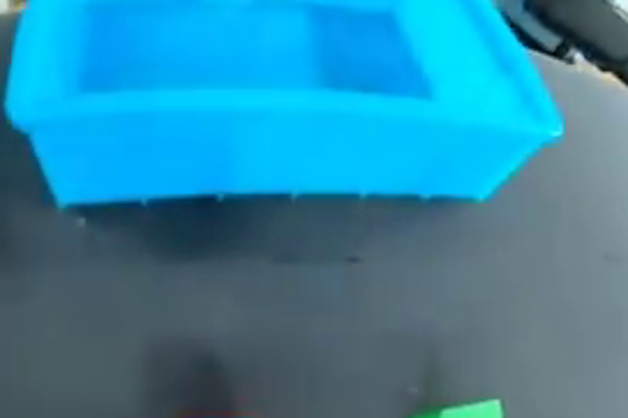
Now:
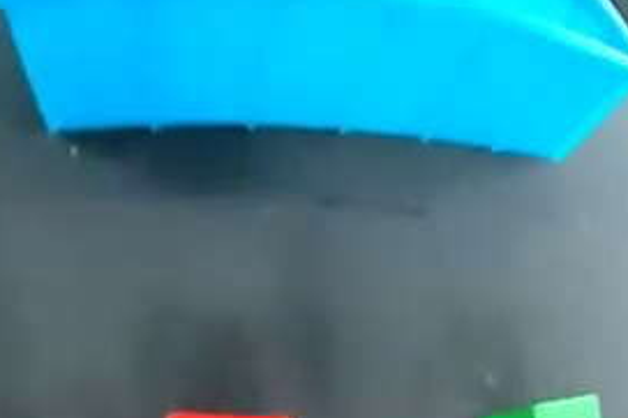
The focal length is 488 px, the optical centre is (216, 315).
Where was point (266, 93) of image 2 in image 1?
[231, 173]
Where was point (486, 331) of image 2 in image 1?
[411, 351]
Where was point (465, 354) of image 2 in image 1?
[394, 371]
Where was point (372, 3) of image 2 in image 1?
[311, 108]
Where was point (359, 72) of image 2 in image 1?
[304, 155]
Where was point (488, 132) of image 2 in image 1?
[417, 186]
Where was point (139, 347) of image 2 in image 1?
[143, 378]
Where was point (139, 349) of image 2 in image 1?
[143, 379]
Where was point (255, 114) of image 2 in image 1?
[223, 187]
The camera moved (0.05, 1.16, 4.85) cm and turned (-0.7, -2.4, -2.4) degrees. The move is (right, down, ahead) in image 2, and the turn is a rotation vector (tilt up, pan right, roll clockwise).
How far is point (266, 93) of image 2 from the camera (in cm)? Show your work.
In image 1: (231, 173)
Lens distortion: too large to triangulate
Estimated depth: about 14.8 cm
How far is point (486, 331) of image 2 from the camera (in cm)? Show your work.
In image 1: (411, 351)
Lens distortion: too large to triangulate
Estimated depth: about 14.9 cm
